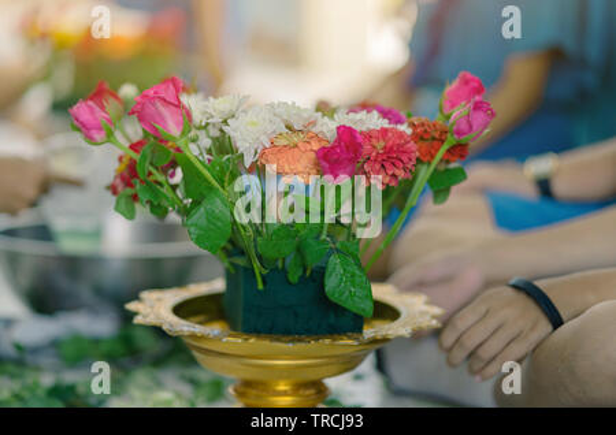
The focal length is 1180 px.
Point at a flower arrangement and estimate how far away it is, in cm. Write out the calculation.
Location: (284, 188)
Edge pixels: (74, 126), (444, 200)
Apparent span = √((444 - 74)² + (200 - 126)²) = 377 px
Physical span ≈ 28.2 cm
Distance = focal length × physical span / apparent span = 1180 × 28.2 / 377 = 88.3 cm
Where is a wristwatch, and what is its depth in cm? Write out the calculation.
Location: (542, 173)
Edge pixels: (541, 155), (544, 196)
Apparent span = √((544 - 541)² + (196 - 155)²) = 41 px
Physical span ≈ 5.1 cm
Distance = focal length × physical span / apparent span = 1180 × 5.1 / 41 = 146.8 cm
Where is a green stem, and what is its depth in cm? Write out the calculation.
Location: (230, 205)
Edge pixels: (184, 138), (262, 287)
Apparent span = √((262 - 184)² + (287 - 138)²) = 168 px
Physical span ≈ 12.8 cm
Distance = focal length × physical span / apparent span = 1180 × 12.8 / 168 = 89.9 cm
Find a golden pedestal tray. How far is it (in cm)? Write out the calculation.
Location: (277, 353)
Edge pixels: (134, 320), (438, 326)
Apparent span = √((438 - 134)² + (326 - 320)²) = 304 px
Physical span ≈ 24.0 cm
Distance = focal length × physical span / apparent span = 1180 × 24.0 / 304 = 93.2 cm
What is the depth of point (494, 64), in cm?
185.9
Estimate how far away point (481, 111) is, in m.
0.885
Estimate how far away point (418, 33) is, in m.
1.968
